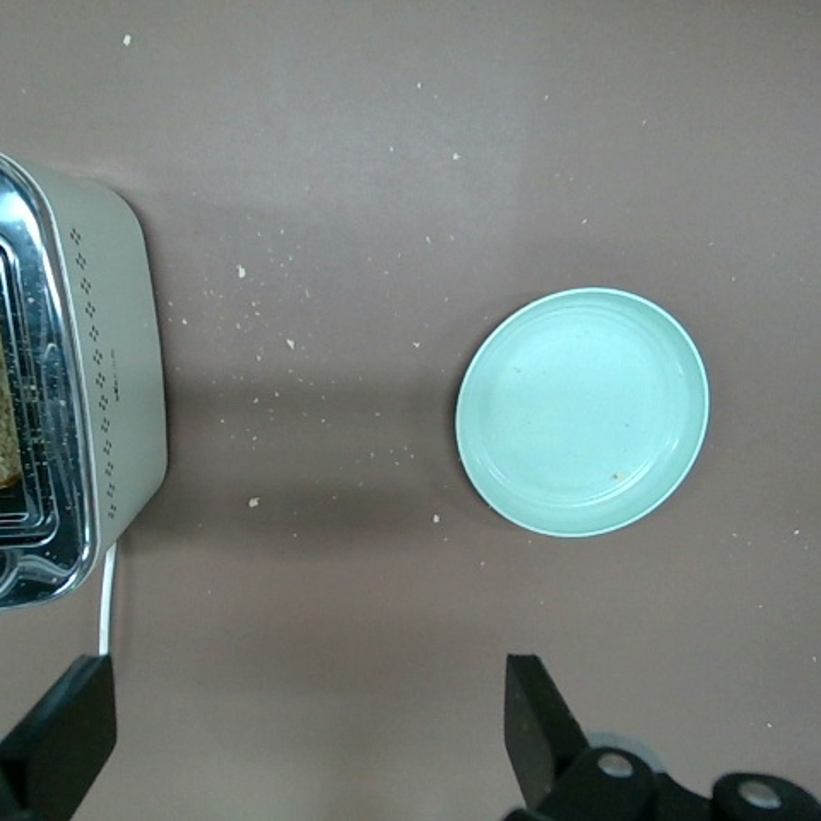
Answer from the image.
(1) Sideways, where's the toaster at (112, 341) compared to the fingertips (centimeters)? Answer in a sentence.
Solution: Measured sideways from the fingers, the position of the toaster at (112, 341) is 13.5 cm to the left.
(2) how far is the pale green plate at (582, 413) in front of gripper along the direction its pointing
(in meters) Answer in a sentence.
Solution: Along where the gripper points, the separation between its tips and the pale green plate at (582, 413) is 0.374 m.
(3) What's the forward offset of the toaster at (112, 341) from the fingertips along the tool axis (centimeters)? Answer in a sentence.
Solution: The approach-axis offset between the TCP and the toaster at (112, 341) is 24.0 cm.
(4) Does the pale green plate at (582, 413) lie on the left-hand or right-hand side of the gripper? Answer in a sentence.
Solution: In this image, the pale green plate at (582, 413) sits on the gripper's right.
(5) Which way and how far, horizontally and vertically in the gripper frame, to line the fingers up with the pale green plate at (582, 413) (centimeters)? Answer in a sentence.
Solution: To line the gripper up with the pale green plate at (582, 413) in its own frame, it should move 19.3 cm to the right and 3.4 cm up.
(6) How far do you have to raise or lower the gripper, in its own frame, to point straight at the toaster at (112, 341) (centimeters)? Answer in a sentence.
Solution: The up/down offset of the toaster at (112, 341) from the tool axis, in the gripper frame, is 8.8 cm up.
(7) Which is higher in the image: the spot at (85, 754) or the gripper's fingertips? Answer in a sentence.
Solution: In the image, the gripper's fingertips appear higher than the spot at (85, 754).
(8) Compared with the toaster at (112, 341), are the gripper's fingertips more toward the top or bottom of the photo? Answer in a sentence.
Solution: The gripper's fingertips are nearer the bottom of the photo than the toaster at (112, 341).
